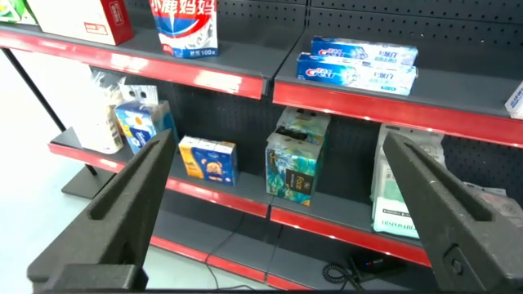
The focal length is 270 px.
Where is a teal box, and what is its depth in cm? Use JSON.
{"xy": [145, 119], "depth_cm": 75.4}
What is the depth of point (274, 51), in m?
0.58
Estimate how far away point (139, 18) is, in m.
0.73
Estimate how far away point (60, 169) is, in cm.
144.4
